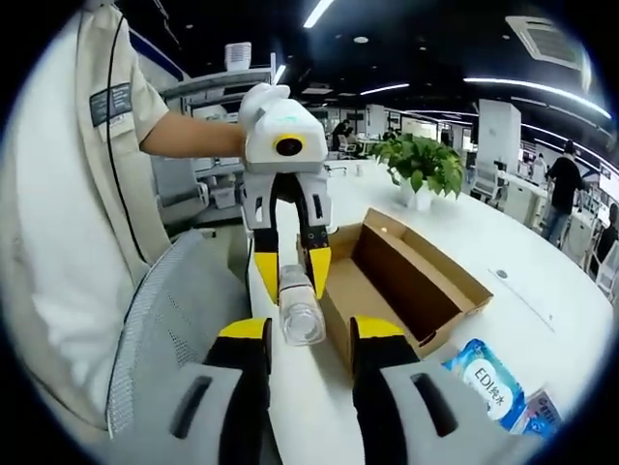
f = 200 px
What is the depth value of point 228,212 in centimeters?
254.4 cm.
So how far away from us is point 355,331 in this picture in centimeters?
9.0 cm.
What's the distance from my viewpoint to point 360,357 in centimeters?
7.2 cm.
Report the depth difference of point 267,55 with respect to point 346,217. (Unit: centimeters)
207.5 cm.
